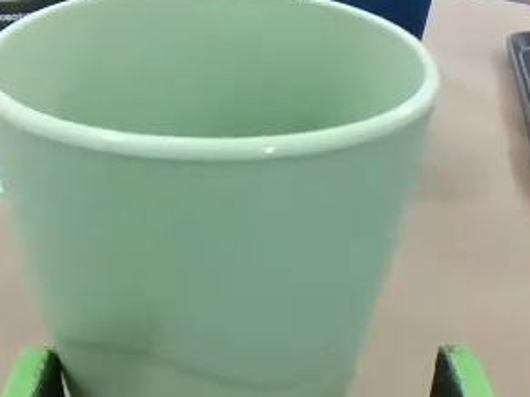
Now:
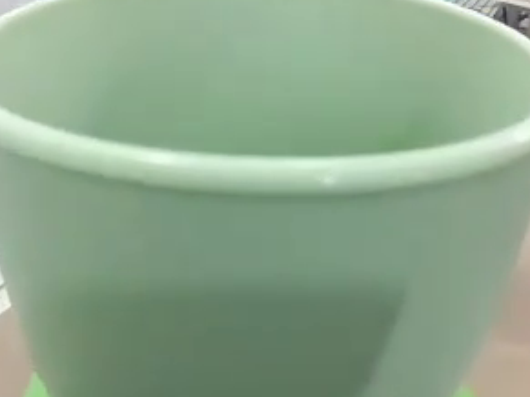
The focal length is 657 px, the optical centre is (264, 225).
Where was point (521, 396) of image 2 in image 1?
[453, 247]
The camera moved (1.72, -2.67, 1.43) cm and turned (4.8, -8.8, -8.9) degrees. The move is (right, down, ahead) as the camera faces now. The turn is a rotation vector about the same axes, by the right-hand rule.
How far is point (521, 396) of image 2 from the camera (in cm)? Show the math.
Match in image 1: (453, 247)
Lens distortion: too large to triangulate
Depth by eye ≈ 30.5 cm
